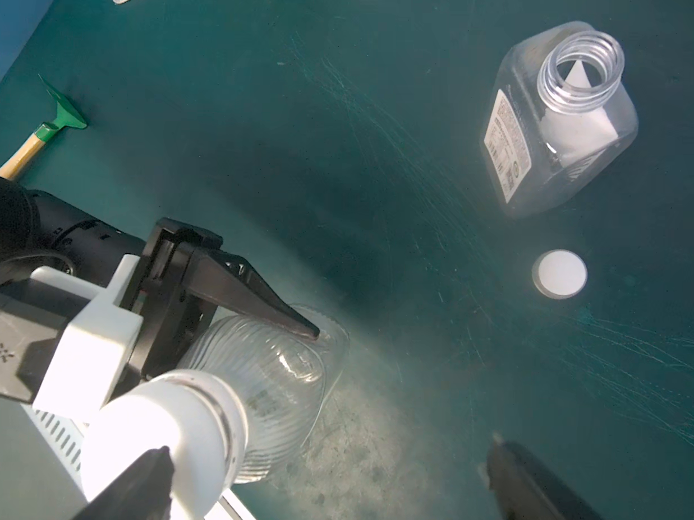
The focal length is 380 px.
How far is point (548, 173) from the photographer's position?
257 mm

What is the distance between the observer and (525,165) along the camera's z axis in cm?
27.7

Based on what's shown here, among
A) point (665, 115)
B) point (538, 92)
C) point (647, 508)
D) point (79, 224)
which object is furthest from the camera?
point (665, 115)

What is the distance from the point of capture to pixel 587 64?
0.731ft

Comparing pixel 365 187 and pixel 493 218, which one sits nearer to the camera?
pixel 493 218

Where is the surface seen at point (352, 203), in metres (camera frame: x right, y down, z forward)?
(0.004, -0.057, 0.403)

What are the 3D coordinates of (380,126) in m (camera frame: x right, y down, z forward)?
(0.035, -0.134, 0.409)

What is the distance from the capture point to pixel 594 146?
0.754ft

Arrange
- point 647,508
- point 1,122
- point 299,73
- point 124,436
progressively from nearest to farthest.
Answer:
point 124,436, point 647,508, point 299,73, point 1,122

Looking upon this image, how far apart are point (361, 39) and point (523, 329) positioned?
33.5 cm

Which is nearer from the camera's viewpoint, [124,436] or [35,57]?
[124,436]

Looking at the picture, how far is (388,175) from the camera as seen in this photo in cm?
39.9

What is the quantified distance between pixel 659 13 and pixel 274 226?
418mm

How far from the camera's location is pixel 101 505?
6.9 centimetres

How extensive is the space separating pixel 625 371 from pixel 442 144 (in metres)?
0.247

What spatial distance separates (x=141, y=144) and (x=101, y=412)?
456 millimetres

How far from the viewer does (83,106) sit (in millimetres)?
507

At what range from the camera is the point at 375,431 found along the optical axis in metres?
0.363

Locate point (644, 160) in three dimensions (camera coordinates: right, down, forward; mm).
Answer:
(264, -83, 352)

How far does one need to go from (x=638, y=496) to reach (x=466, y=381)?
0.147m

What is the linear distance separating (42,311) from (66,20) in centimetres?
63.3

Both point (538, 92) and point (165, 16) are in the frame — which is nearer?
point (538, 92)

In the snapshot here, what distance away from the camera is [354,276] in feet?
1.280
